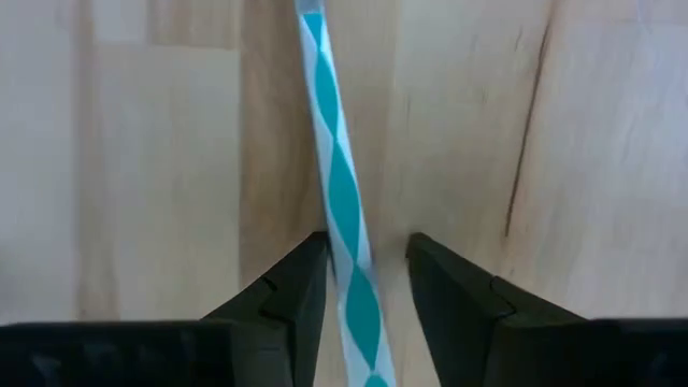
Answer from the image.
The teal-and-white striped handle @ column 335, row 161 appears at a camera distance of 10.1 centimetres.
Measured from the camera, point column 263, row 240 is 11.3 centimetres away.
Comparing point column 639, row 108 and point column 63, row 368, the more distant object is point column 639, row 108.
